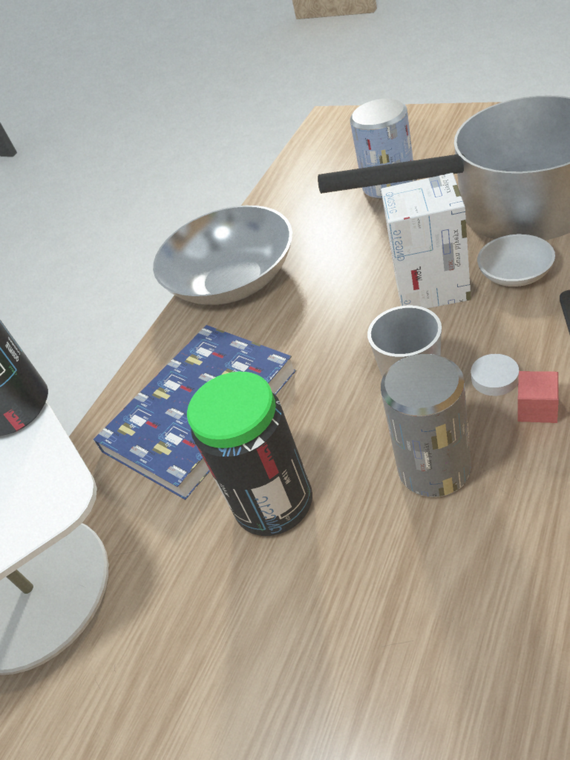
Query: Relative to the camera, is the block at pixel (538, 396) nearer than the bowl at pixel (516, 260)? Answer in JSON.
Result: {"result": true}
Query: Tell me how far into the scene the surface at (519, 113) sits, measured from the camera. [mm] Answer in JSON.
Result: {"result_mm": 877}
Query: Could you estimate how far the cap at pixel (495, 374) is from the camera, in mm? Answer in JSON.
Result: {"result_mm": 683}
Query: Find the distance between the surface at (1, 142) and the cap at pixel (495, 374). [mm] Answer in JSON.
Result: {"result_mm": 3109}
Query: How much distance separates the camera from the surface at (364, 602), in mm? Answer in JSON.
Result: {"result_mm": 570}
Query: Tell me how far into the scene the surface at (542, 347) sits, measured from the camera. [mm] Answer in JSON.
Result: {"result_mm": 709}
